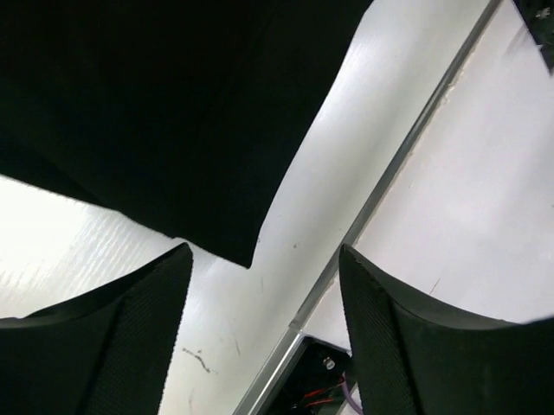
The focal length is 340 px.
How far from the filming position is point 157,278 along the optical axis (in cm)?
10.7

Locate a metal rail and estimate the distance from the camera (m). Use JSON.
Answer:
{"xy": [389, 181], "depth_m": 0.349}

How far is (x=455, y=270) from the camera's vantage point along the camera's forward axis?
1.397 ft

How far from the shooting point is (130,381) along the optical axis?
0.09 meters

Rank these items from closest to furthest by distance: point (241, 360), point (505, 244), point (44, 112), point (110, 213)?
point (44, 112), point (110, 213), point (241, 360), point (505, 244)

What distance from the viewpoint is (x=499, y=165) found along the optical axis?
1.340ft

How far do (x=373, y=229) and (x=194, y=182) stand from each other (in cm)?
19.0

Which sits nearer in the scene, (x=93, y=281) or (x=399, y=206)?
(x=93, y=281)

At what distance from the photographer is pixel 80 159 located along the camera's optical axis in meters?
0.23

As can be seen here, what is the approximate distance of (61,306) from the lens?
0.08 metres

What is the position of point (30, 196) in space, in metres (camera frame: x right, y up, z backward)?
(-0.168, 0.010, -0.230)

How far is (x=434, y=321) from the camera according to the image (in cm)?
6.8

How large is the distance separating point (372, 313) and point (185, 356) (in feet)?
0.87

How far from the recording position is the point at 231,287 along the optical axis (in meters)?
0.31

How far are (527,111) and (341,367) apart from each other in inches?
14.81

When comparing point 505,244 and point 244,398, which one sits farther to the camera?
point 505,244

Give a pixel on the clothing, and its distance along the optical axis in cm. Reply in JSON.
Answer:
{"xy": [173, 130], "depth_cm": 25.2}

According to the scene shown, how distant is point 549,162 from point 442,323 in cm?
51.3

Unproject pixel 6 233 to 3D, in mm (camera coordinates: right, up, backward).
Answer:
(-185, -15, -230)
